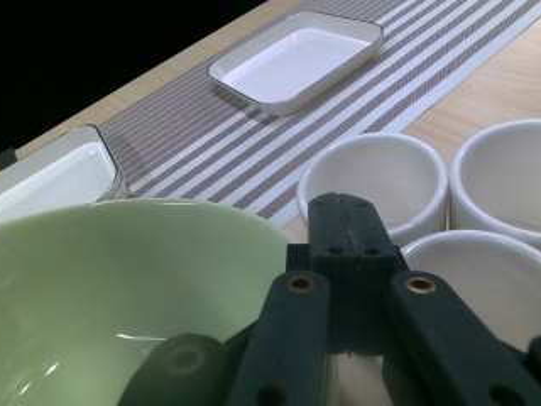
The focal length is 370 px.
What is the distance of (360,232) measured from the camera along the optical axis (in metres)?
0.086

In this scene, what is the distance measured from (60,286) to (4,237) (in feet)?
0.103

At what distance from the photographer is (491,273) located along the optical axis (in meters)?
0.120

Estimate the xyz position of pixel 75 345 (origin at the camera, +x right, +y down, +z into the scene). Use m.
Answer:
(-0.092, 0.068, 0.183)

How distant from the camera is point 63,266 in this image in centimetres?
17.3

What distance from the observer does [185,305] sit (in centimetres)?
18.2

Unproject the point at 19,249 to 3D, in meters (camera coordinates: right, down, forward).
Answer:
(-0.104, 0.019, 0.162)

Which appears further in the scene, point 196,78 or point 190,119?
point 196,78

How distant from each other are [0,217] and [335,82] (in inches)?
13.22

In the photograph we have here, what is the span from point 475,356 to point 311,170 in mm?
124

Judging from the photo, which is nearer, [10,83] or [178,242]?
[178,242]

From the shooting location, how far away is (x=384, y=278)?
76 mm

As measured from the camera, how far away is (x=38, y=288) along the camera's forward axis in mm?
172

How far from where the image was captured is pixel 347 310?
76 mm

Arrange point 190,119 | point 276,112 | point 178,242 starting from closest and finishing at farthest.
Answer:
point 178,242 → point 276,112 → point 190,119

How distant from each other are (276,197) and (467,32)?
0.245 metres

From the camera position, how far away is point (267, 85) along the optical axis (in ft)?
1.232

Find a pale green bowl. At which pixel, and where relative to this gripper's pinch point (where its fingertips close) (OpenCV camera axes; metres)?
[75, 286], offset (-0.108, 0.032, 0.065)
